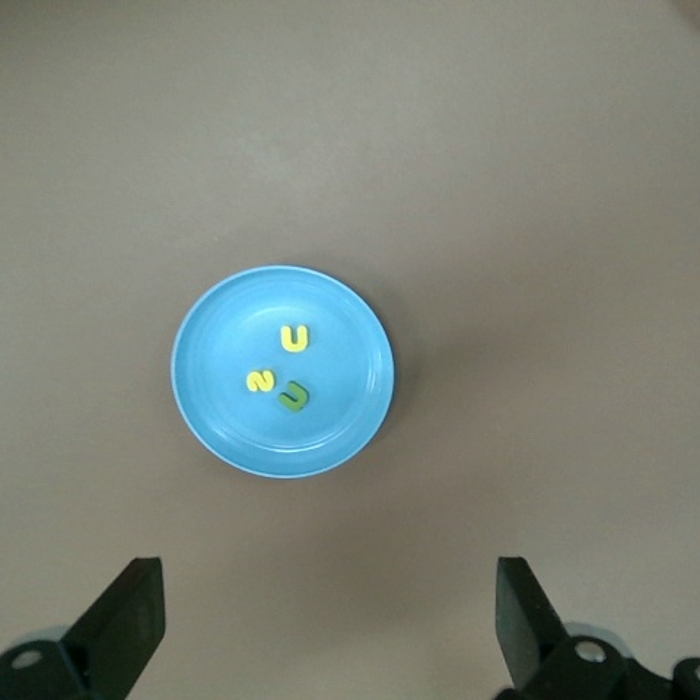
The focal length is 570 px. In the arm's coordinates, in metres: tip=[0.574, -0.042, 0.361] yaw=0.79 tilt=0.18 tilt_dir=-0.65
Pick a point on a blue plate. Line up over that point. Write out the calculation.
Blue plate: pixel (280, 401)
Where the gripper would land: (345, 319)
Gap right in the picture: about -0.063 m
Gap up in the picture: about -0.075 m
Picture right, in the arm's axes = (cos(yaw), sin(yaw)) = (cos(0.79), sin(0.79)) = (0.704, 0.710)
Picture up, in the arm's axes = (-sin(yaw), cos(yaw)) = (-0.710, 0.704)
Move = gap right * picture right + gap up * picture up = -0.063 * (0.704, 0.710) + (-0.075) * (-0.710, 0.704) = (0.009, -0.098) m
Target = tip + move = (0.574, -0.042) + (0.009, -0.098) = (0.583, -0.140) m
Length of the move = sqrt(0.009^2 + (-0.098)^2) = 0.098 m
Lined up before the move (within 0.02 m)? 0.098 >= 0.02, so no
